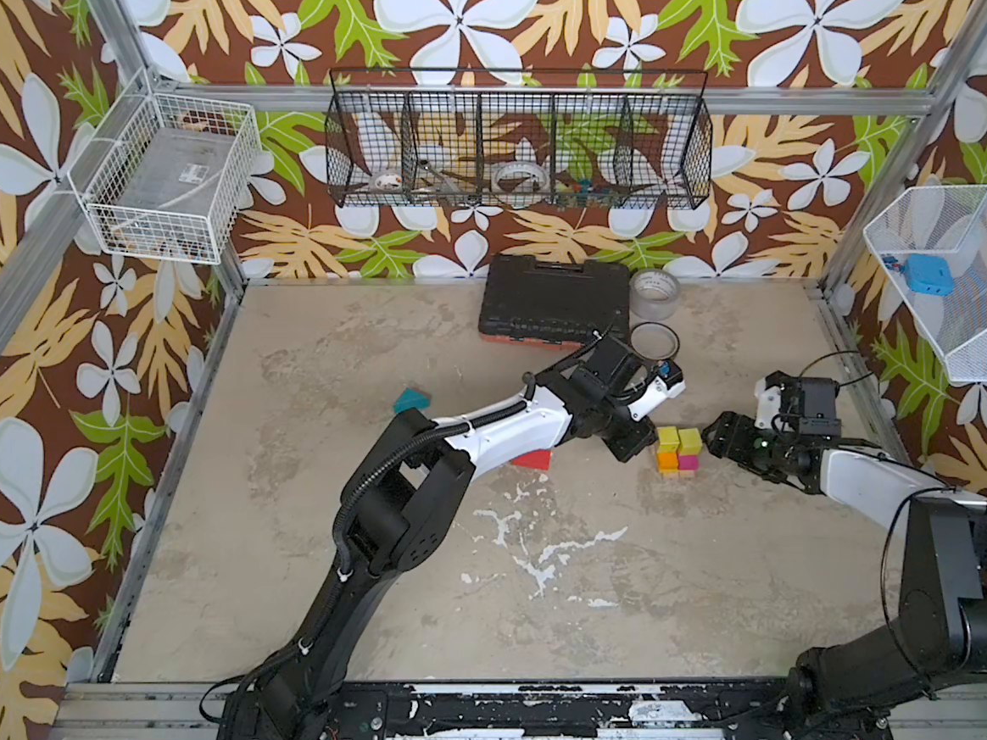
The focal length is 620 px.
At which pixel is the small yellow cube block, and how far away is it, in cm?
(690, 444), 92.8 cm
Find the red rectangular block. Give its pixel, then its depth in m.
(540, 459), 0.986 m
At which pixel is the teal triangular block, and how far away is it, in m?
(409, 398), 1.036 m
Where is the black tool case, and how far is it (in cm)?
(529, 300), 114.9 cm
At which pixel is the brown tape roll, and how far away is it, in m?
(655, 340), 1.130 m
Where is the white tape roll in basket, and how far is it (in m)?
(516, 175), 1.000 m
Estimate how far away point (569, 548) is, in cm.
89.9
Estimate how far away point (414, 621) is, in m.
0.836
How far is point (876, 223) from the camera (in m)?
0.890
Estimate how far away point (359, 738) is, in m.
0.744
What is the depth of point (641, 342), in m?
1.127
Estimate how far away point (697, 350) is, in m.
1.126
